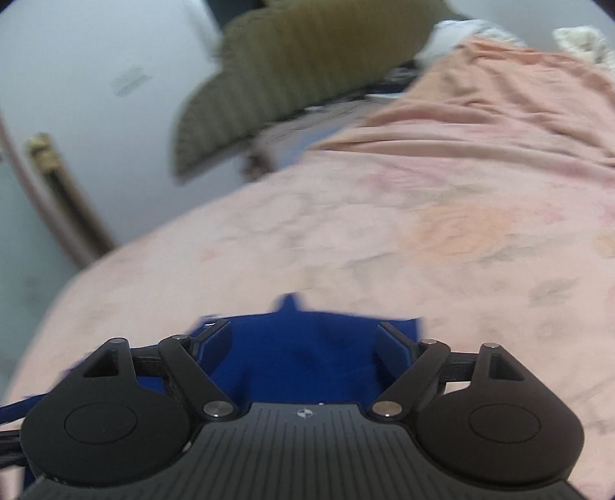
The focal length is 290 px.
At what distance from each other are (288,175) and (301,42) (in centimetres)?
98.1

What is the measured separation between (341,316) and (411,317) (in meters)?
0.051

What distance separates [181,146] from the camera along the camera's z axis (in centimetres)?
113.5

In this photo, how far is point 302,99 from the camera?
1.189 metres

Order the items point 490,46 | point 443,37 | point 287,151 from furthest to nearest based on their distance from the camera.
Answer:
point 287,151
point 443,37
point 490,46

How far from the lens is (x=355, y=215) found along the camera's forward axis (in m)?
0.308

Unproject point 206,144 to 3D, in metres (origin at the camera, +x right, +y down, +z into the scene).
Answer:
(-0.444, -0.472, 1.163)

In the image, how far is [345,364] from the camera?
6.03 inches

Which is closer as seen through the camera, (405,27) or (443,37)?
(443,37)

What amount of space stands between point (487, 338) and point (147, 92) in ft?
4.616

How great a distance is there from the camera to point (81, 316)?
39.8cm

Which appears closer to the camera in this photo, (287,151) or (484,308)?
(484,308)

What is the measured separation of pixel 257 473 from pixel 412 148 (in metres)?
0.395

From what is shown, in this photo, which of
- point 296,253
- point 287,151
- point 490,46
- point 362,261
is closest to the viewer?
point 362,261

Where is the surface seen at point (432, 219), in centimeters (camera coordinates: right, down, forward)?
(11.6, -2.9, 25.0)

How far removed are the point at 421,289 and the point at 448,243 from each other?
0.054 m

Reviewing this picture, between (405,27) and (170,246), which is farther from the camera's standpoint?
(405,27)

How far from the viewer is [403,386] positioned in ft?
0.217

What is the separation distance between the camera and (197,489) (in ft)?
0.105

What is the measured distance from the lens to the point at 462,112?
360 mm

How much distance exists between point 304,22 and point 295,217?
117.8cm

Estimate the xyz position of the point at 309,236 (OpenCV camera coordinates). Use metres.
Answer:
(0.002, -0.015, 0.312)

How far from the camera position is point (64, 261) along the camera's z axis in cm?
109.1
